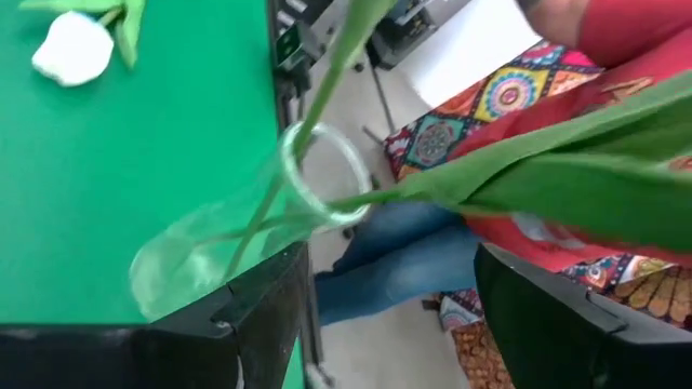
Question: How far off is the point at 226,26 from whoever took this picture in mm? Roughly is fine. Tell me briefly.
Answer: About 376 millimeters from the camera.

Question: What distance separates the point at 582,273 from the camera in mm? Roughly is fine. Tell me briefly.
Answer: About 1436 millimeters.

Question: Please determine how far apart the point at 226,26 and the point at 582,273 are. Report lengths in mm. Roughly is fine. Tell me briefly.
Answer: Roughly 1605 millimeters.

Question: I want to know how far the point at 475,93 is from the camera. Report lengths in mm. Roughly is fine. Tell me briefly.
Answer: Close to 1824 millimeters.

